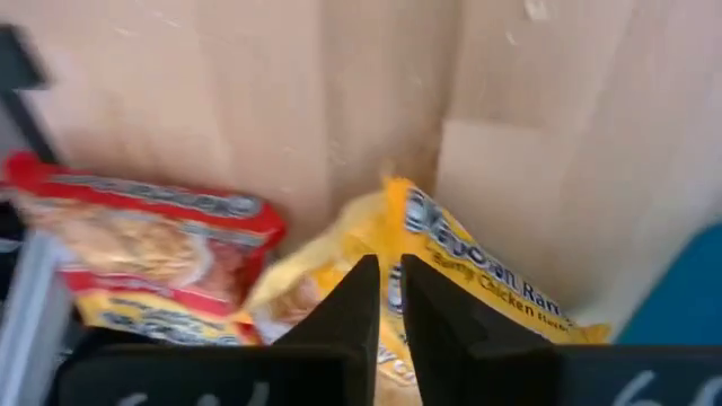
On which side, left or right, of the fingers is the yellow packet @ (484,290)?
right
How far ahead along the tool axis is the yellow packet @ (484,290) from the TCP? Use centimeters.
1.5 centimeters
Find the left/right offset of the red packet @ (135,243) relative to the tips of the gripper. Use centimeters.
left by 11.6 centimeters
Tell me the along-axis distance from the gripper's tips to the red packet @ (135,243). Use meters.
0.060 meters
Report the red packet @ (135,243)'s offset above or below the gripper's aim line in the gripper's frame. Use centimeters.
down by 2.2 centimeters
